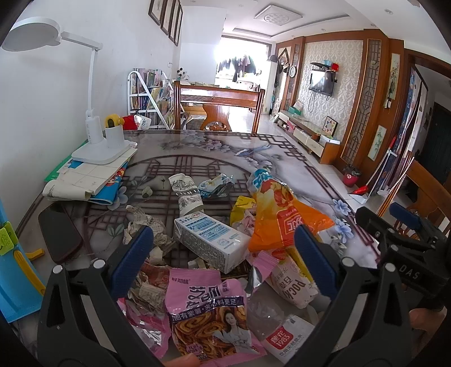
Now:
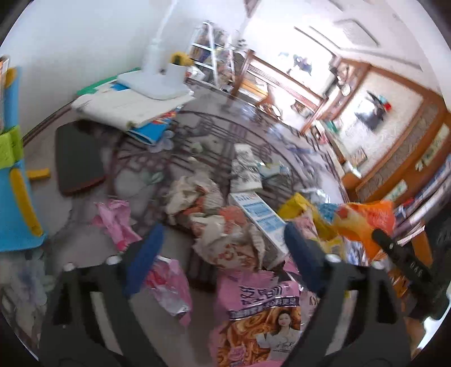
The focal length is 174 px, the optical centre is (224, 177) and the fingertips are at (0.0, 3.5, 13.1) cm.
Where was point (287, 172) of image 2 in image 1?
[230, 179]
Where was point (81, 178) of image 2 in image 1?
[66, 247]
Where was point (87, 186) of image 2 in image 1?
[71, 252]
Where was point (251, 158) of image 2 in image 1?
[188, 183]
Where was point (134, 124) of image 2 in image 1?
[91, 193]
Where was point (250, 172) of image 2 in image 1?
[187, 196]
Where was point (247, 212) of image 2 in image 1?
[190, 229]
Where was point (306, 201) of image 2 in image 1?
[252, 199]
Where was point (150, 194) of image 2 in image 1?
[117, 244]
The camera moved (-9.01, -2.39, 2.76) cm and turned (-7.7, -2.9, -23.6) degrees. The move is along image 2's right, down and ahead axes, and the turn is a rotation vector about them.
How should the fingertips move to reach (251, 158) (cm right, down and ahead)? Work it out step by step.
In image 1: (188, 183)
Lens distortion: small
Without the rotation = (188, 183) rotated by (7.7, 2.9, 23.6) degrees = (202, 147)
Parallax in x = 202 - 251 = -49 px
Pixels from centre = 202 - 224 = -22 px
Depth = (focal length × move right - pixels from centre × move ahead) / parallax = (174 × (-9.01) - (-22) × 2.76) / (-49) = (-1567.74 - (-60.72)) / (-49) = -1507.02 / (-49) = 30.8 cm
Right of the camera = (x - centre x) × depth / focal length = (251 - 224) × 30.8 / 174 = 4.8 cm
Down from the camera = (y - centre y) × depth / focal length = (158 - 177) × 30.8 / 174 = -3.4 cm
Offset = (right, down, depth) - fingertips = (4.8, -3.4, 30.8) - (0.0, 3.5, 13.1) = (4.8, -6.9, 17.7) cm
If I closed now, would that point be between the fingertips? no
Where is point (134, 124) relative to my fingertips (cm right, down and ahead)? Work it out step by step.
In image 1: (91, 193)
Lens distortion: too large to triangulate
Depth by eye ≈ 26.8 cm
Right of the camera ≈ -15.8 cm
Down from the camera ≈ -9.2 cm
Offset = (right, down, depth) - fingertips = (-15.8, -9.2, 26.8) - (0.0, 3.5, 13.1) = (-15.8, -12.7, 13.7) cm
If I closed now, would that point be between the fingertips? no
